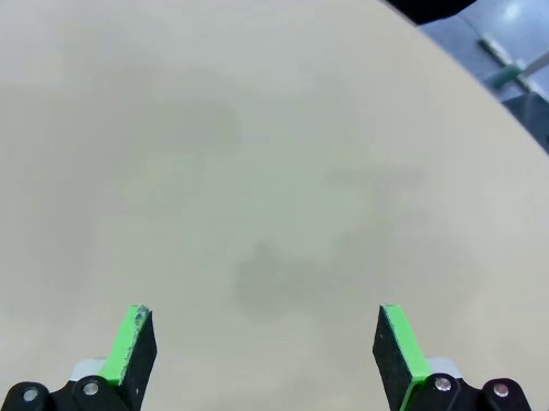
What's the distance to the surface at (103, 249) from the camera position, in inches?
11.3 inches.
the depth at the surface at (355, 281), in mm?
320 millimeters.
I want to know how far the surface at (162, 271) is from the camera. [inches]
11.6 inches.
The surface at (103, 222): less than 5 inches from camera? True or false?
False.
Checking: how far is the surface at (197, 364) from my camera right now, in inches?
11.4 inches.
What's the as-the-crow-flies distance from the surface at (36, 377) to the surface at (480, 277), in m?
0.402 meters.
